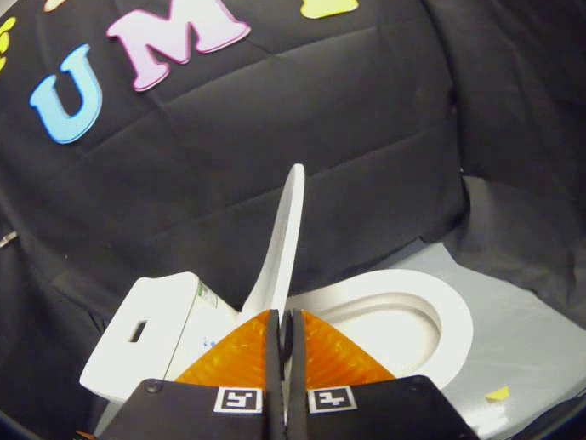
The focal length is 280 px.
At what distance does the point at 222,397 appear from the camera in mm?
66

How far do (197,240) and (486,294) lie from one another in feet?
3.410

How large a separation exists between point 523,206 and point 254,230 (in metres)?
0.917

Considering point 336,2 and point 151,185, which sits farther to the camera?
point 151,185

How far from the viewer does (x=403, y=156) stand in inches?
31.66

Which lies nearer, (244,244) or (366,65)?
(366,65)

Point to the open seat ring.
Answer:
(416,313)

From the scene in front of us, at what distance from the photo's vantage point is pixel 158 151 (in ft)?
2.388

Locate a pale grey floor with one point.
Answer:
(527,347)

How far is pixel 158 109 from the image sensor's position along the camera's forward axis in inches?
26.05

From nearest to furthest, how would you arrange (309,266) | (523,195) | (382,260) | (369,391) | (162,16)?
1. (369,391)
2. (162,16)
3. (523,195)
4. (309,266)
5. (382,260)

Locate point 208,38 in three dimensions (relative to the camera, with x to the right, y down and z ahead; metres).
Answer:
(-0.225, -0.554, 0.572)

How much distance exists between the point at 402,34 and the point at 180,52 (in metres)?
0.641

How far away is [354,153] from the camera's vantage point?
77.8 cm

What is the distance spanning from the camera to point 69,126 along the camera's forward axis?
0.646 metres

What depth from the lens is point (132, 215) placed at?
83.8 centimetres

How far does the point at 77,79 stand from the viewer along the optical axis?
571mm

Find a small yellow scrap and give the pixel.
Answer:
[497,395]

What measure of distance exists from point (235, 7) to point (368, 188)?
74.5 cm

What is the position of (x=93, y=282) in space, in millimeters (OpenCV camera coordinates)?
(-896, 339, 1004)
